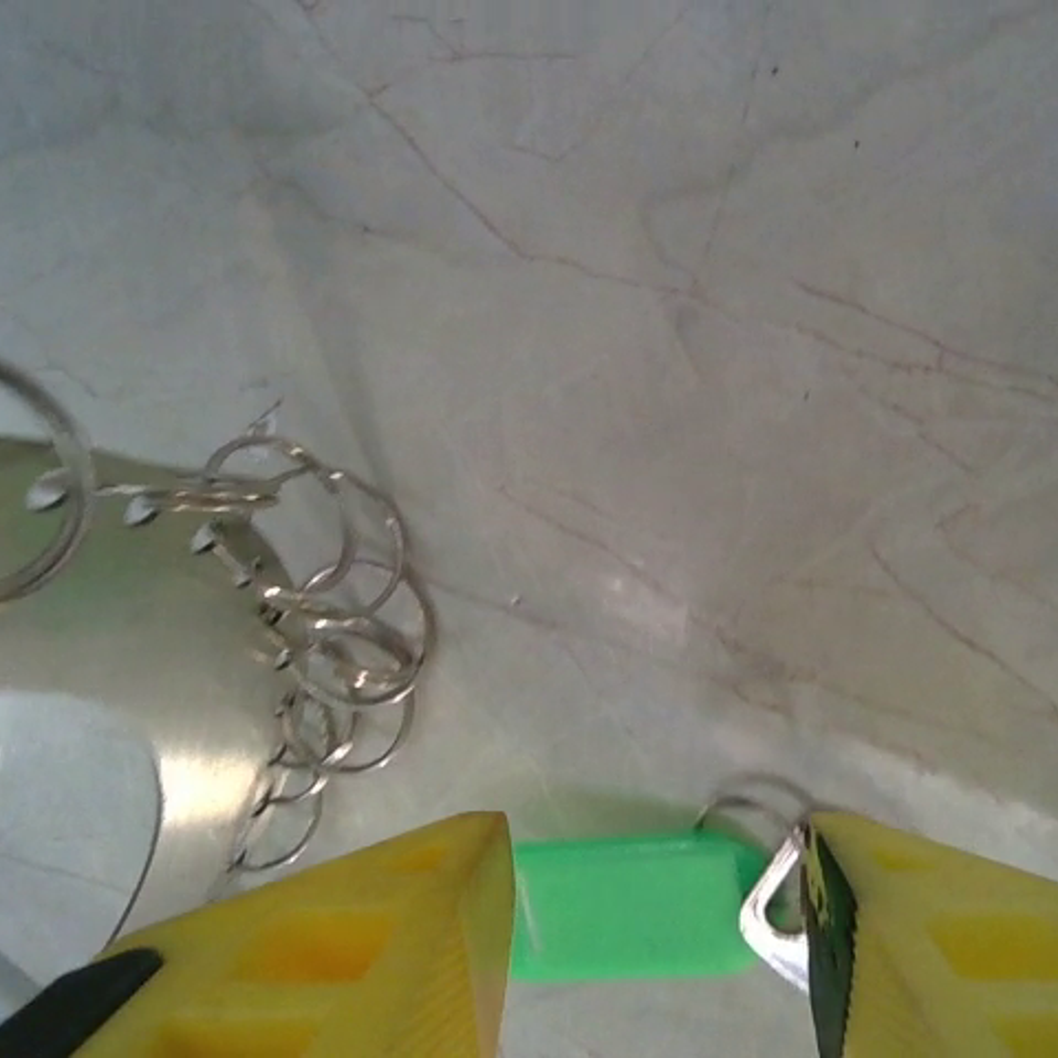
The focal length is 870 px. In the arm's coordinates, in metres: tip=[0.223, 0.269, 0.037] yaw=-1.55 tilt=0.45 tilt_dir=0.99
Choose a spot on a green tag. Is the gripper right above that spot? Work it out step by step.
Green tag: pixel (616, 909)
Where the gripper would land: (726, 752)
Gap right in the picture ≈ -0.014 m
Gap up in the picture ≈ -0.024 m
Picture right, in the arm's axes = (cos(yaw), sin(yaw)) = (cos(-1.55), sin(-1.55)) = (0.021, -1.000)
Picture up, in the arm's axes = (-sin(yaw), cos(yaw)) = (1.000, 0.021)
Move = gap right × picture right + gap up × picture up = -0.014 × (0.021, -1.000) + (-0.024) × (1.000, 0.021) = (-0.024, 0.013) m
New position = tip + move = (0.223, 0.269) + (-0.024, 0.013) = (0.199, 0.282) m
Distance to move = √((-0.024)² + 0.013²) = 0.027 m
Lined up (within 0.02 m)? 0.027 ≥ 0.02, so no
